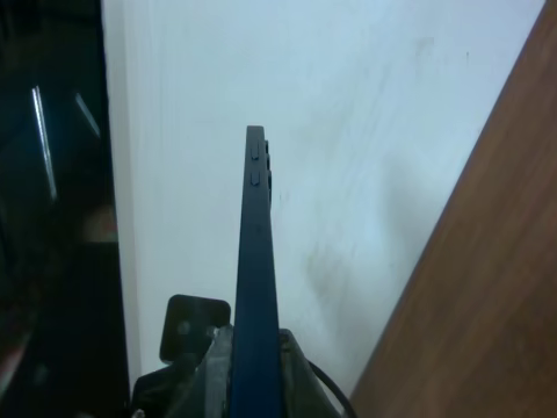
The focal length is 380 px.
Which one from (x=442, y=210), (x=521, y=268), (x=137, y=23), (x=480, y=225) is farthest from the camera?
(x=442, y=210)

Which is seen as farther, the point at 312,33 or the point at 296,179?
the point at 296,179

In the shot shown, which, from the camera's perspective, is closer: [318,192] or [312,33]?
[312,33]

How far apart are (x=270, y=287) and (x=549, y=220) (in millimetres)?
335

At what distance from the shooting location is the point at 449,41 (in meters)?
0.362

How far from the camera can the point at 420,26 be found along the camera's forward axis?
1.155 feet

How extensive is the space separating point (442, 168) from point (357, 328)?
27.8cm

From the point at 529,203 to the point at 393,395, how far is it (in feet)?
1.127

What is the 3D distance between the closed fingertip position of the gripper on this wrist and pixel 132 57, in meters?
0.328

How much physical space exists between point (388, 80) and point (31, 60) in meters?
1.429

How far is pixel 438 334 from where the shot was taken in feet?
1.520

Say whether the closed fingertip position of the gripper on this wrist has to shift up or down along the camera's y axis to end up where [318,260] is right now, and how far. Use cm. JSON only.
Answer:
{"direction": "down", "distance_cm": 3.3}

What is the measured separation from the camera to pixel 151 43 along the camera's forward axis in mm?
335

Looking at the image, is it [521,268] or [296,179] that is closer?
[521,268]

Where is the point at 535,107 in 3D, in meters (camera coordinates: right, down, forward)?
(0.237, -0.094, 0.354)

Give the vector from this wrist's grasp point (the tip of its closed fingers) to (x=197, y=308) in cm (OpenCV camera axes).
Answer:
(-5.1, 3.3, 15.8)

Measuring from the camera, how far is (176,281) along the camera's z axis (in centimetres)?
49.6

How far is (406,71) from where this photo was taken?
1.227 ft

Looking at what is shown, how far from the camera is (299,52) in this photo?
0.354m

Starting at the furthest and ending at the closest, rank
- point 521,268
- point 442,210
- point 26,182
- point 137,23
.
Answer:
point 26,182, point 442,210, point 521,268, point 137,23

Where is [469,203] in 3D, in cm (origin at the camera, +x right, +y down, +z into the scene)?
(21.4, -0.6, 43.0)

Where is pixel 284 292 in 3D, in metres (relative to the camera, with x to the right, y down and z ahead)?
(0.009, 0.115, 0.526)

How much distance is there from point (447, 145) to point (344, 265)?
195 millimetres

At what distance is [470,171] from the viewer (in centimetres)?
43.2

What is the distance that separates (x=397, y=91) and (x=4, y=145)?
1.592 metres

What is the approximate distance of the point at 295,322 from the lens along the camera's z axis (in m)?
0.561

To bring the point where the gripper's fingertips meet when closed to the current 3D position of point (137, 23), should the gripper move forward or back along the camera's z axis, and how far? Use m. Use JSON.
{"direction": "forward", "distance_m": 0.230}
